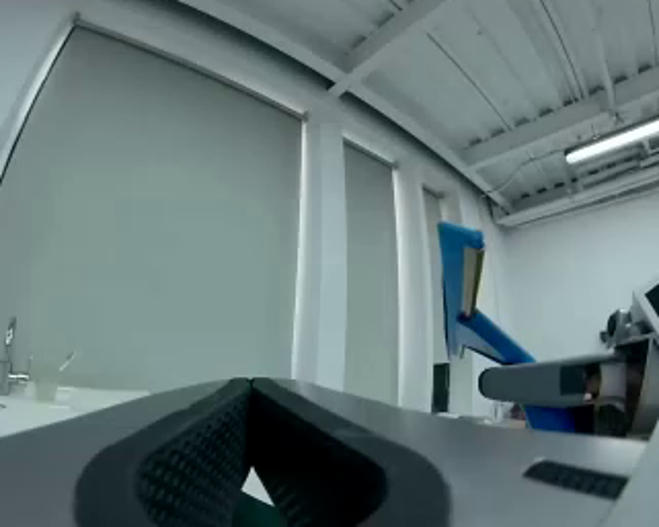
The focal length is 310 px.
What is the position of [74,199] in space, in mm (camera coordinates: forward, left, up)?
(957, 1013, 247)

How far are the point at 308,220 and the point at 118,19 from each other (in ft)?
5.084

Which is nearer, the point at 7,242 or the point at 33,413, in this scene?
the point at 33,413

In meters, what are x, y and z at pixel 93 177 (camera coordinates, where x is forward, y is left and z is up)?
(1.018, 0.977, 0.357)

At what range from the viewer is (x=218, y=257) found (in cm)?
140.8

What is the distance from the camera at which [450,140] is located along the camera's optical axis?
2.842m

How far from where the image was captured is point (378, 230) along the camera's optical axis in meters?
2.378

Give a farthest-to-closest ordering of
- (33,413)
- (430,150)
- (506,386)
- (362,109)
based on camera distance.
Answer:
(430,150), (362,109), (33,413), (506,386)

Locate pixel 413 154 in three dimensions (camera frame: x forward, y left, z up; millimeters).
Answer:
(2643, -754, 924)

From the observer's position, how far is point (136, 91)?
46.78 inches

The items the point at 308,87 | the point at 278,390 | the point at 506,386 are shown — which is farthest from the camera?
the point at 308,87

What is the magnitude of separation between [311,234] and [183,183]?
766mm

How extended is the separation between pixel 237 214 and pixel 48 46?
123.0 cm

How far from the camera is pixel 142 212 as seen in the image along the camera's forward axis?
1164 mm

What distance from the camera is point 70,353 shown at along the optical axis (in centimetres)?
88.9

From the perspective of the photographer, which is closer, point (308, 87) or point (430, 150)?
point (308, 87)

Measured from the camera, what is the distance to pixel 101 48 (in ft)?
3.477

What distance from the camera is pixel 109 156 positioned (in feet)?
3.527

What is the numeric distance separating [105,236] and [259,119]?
115.5 cm

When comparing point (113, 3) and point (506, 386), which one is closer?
point (506, 386)

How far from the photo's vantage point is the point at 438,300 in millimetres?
2731

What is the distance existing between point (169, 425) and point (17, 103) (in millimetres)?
1462

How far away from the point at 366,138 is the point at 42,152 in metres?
2.112
